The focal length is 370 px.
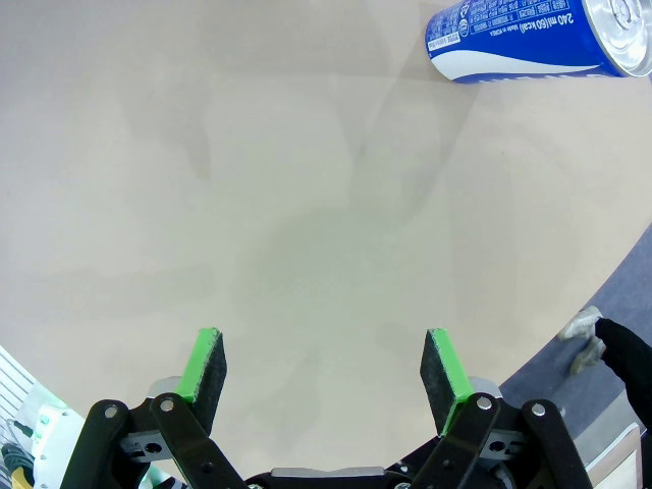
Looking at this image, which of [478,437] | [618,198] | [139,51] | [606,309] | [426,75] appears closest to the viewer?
[478,437]

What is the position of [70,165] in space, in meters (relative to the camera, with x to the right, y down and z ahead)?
(-0.160, -0.054, 0.186)

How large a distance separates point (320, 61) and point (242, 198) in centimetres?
9.2

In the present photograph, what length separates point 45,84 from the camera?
16.4cm

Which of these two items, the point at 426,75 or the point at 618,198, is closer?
the point at 426,75

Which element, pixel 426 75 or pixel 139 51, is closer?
pixel 139 51

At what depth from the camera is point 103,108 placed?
0.179 metres

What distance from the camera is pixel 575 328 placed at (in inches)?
59.01

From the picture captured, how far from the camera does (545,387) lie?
1.655 metres

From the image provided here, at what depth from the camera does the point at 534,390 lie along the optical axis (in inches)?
64.64

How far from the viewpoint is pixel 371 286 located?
0.811 feet

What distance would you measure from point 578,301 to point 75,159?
42.0cm

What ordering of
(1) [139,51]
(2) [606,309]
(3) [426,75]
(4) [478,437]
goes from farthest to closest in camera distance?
1. (2) [606,309]
2. (3) [426,75]
3. (1) [139,51]
4. (4) [478,437]

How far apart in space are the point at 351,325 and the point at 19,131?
0.267 m

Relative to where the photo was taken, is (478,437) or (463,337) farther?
(463,337)

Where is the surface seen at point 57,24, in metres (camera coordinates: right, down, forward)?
(-0.168, -0.141, 0.152)

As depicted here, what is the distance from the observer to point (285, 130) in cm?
20.4

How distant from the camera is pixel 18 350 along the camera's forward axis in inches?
8.66

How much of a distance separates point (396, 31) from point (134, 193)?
7.32 inches

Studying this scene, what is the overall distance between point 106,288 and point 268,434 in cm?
17.6

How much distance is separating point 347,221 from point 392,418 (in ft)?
0.604

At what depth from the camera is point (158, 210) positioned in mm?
207

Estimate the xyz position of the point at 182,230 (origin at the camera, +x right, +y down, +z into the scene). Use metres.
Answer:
(-0.088, -0.013, 0.214)
